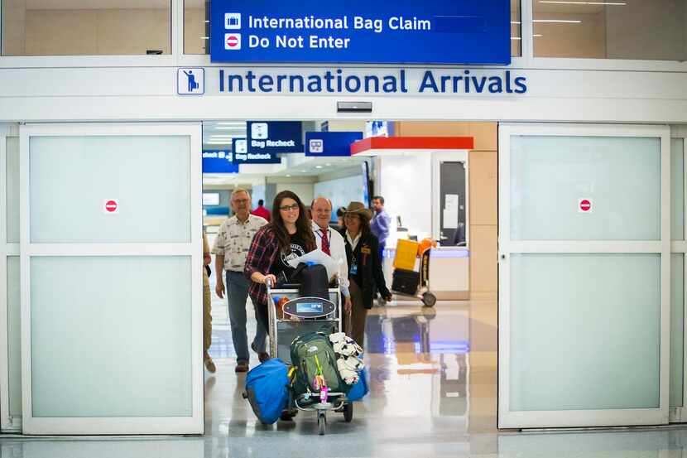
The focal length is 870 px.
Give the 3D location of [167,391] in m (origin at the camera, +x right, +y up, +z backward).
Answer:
(-1.22, -1.13, -6.08)

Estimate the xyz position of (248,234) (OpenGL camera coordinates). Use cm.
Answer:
(-92, -6, -851)

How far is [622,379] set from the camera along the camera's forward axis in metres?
6.39

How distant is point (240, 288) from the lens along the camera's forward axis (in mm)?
8445

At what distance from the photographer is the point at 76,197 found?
20.0 ft

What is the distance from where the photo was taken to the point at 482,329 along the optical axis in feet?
38.4

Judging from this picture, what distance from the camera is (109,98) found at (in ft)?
19.7

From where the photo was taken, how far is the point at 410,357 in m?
9.51

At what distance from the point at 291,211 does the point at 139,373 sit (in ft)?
5.41

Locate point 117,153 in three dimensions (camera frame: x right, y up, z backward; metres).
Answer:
(-1.57, 0.53, -6.10)

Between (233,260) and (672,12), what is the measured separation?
4.46 metres

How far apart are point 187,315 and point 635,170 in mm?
3404

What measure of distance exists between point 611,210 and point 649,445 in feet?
5.49

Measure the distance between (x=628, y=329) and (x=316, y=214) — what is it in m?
2.67

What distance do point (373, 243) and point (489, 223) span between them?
8.03 meters

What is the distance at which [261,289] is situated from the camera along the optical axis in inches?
267

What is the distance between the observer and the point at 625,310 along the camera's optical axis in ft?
21.0

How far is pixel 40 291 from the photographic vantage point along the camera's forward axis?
608 centimetres
